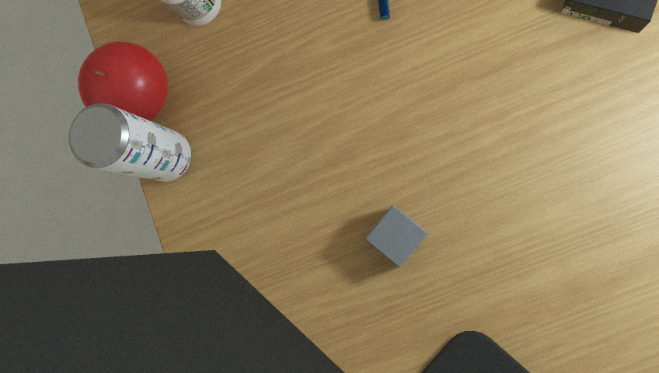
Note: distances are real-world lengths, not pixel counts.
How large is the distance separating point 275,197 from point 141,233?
41.51 inches

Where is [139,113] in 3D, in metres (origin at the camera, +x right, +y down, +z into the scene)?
(-0.180, -0.069, 0.562)

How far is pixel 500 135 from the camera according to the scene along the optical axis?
553 millimetres

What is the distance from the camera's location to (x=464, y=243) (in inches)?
21.69

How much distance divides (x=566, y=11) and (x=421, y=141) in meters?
0.177

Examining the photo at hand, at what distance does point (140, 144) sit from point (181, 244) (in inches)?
5.46

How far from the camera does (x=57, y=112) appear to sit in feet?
5.283

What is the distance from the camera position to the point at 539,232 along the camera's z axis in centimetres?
54.0

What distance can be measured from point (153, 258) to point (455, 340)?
0.990 feet

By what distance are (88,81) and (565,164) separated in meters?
0.444

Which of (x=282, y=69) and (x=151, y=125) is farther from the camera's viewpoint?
(x=282, y=69)

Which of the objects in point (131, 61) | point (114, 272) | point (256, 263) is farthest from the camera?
point (256, 263)

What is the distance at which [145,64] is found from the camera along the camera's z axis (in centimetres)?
55.6

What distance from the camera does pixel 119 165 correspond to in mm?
489

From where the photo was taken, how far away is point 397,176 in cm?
56.6

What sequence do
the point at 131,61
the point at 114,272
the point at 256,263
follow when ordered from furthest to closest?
the point at 256,263, the point at 131,61, the point at 114,272

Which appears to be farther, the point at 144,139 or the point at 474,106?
the point at 474,106

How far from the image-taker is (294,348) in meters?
0.397

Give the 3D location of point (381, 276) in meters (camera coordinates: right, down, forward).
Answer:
(0.049, 0.085, 0.562)

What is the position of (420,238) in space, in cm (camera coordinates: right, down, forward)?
(7.9, 4.5, 51.9)

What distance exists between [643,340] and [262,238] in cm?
35.7

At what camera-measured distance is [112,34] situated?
0.631m
